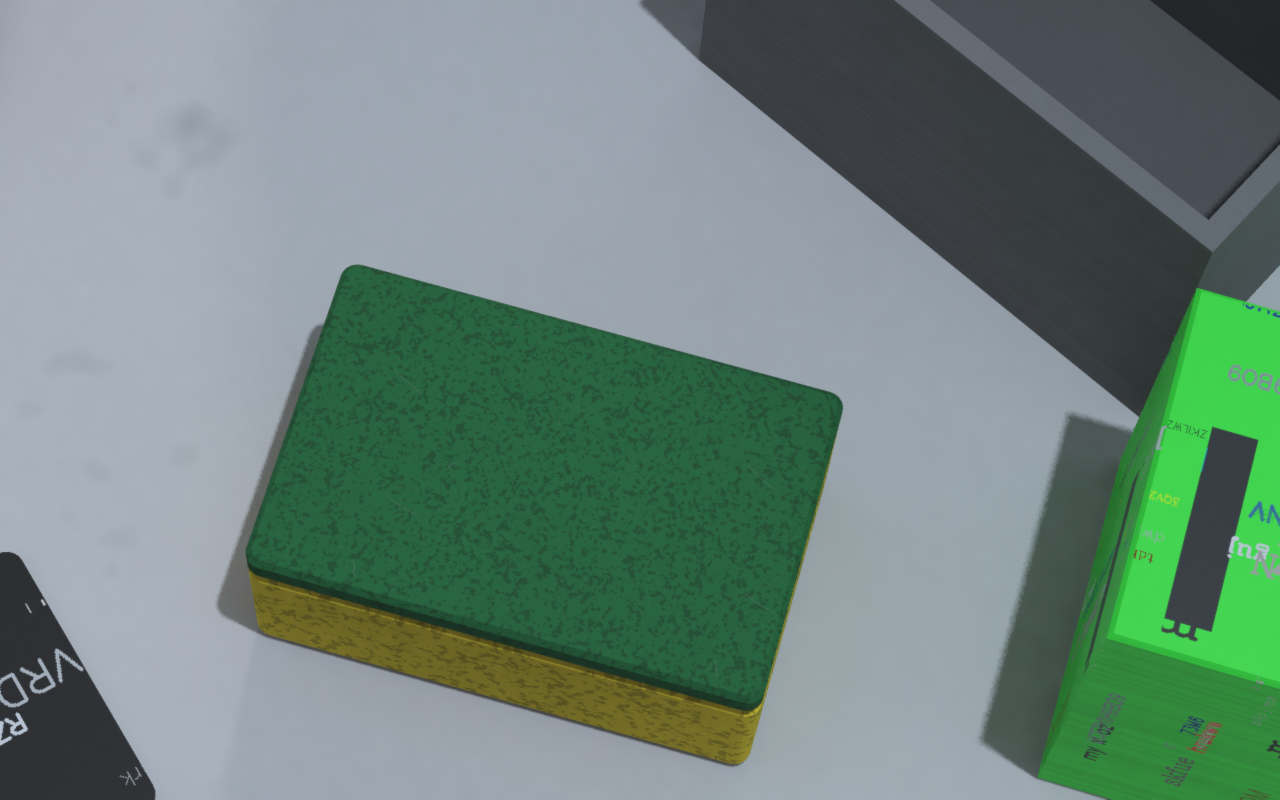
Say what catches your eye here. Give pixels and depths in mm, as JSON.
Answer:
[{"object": "sponge", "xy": [542, 512], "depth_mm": 578}]

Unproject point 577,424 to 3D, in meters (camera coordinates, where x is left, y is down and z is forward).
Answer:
(0.010, 0.004, 0.584)

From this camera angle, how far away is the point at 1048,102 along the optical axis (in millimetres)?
575

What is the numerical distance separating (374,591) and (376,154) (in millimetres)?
105

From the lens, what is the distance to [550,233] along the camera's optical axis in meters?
0.638

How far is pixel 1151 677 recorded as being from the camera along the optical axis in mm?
543

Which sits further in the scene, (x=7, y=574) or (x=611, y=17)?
(x=611, y=17)

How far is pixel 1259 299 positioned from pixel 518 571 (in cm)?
15.6

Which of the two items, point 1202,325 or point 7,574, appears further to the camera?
point 7,574

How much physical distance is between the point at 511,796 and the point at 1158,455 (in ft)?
0.423

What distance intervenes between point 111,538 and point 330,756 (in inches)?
2.20

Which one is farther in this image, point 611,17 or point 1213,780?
point 611,17

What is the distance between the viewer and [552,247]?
2.090 feet

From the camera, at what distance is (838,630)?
2.001 ft

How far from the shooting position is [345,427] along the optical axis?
1.910 feet

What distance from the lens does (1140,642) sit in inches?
20.98

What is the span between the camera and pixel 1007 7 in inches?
25.89

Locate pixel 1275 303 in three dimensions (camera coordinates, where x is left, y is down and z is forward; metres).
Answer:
(-0.117, -0.018, 0.639)
